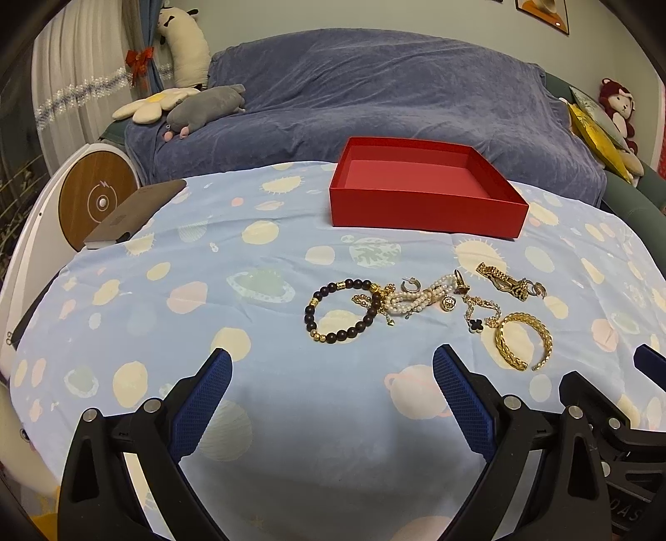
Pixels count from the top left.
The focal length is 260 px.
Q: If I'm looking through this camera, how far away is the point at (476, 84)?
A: Somewhere near 87.5 centimetres.
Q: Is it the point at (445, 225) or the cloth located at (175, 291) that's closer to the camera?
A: Going with the cloth located at (175, 291).
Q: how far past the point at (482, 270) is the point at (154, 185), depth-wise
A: Around 20.6 centimetres deeper.
